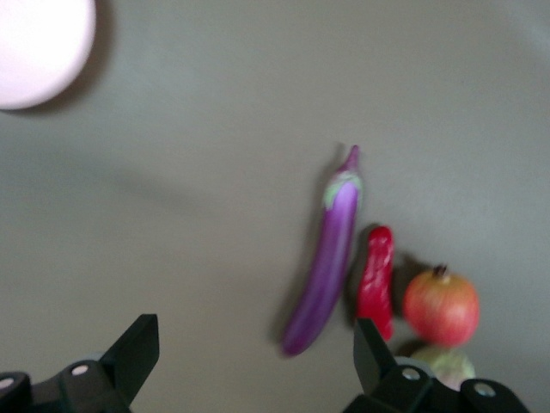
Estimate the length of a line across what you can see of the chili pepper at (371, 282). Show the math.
Physical size ≈ 3.3 cm
Edge pixels: (360, 282), (390, 283)
Size in the image = √((390 − 360)² + (283 − 282)²) = 30 px
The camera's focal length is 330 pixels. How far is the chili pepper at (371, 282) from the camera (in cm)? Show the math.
Distance = focal length × physical size ÷ size in the image = 330 × 3.3 ÷ 30 = 36.3 cm
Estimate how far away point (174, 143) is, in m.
0.366
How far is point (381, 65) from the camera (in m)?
0.361
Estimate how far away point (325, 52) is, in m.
0.357
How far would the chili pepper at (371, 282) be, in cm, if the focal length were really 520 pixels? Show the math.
Distance = focal length × physical size ÷ size in the image = 520 × 3.3 ÷ 30 = 57.2 cm
